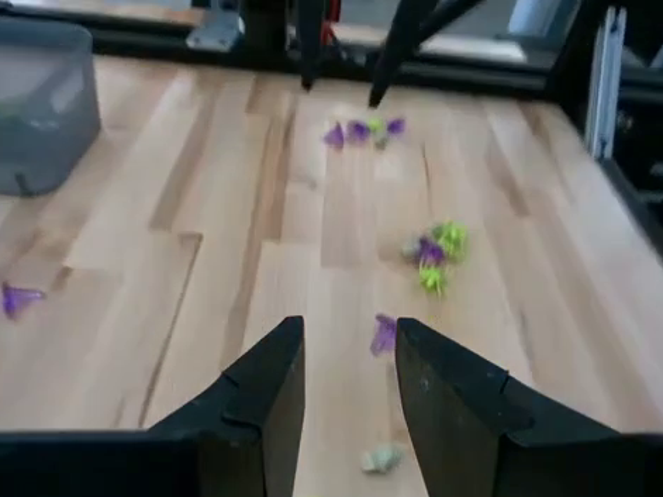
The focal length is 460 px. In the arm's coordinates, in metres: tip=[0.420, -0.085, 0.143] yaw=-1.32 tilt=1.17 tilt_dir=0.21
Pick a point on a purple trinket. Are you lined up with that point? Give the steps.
Purple trinket: pixel (384, 334)
Going straight down, the gripper lands: below the picture
Error right in the picture ≈ 0.052 m
Error up in the picture ≈ 0.112 m
Picture right, in the arm's axes = (cos(yaw), sin(yaw)) = (cos(-1.32), sin(-1.32)) = (0.248, -0.969)
Picture up, in the arm's axes = (-sin(yaw), cos(yaw)) = (0.969, 0.248)
Move = error right × picture right + error up × picture up = 0.052 × (0.248, -0.969) + 0.112 × (0.969, 0.248) = (0.121, -0.023) m
Target = tip + move = (0.420, -0.085) + (0.121, -0.023) = (0.541, -0.108) m
Length of the move = √(0.121² + (-0.023)²) = 0.123 m
Lined up (within 0.02 m)? 0.123 ≥ 0.02, so no
